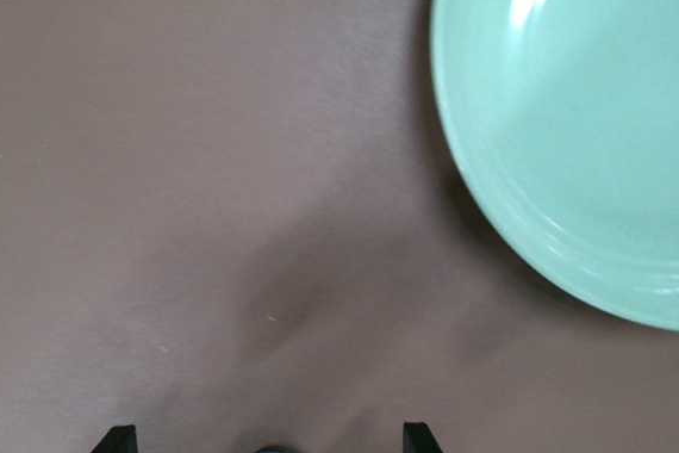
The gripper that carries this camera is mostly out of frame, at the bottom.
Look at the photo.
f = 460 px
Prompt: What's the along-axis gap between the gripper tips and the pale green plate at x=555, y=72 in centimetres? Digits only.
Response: 1.8

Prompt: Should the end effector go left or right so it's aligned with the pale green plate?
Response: right

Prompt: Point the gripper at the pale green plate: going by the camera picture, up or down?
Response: up

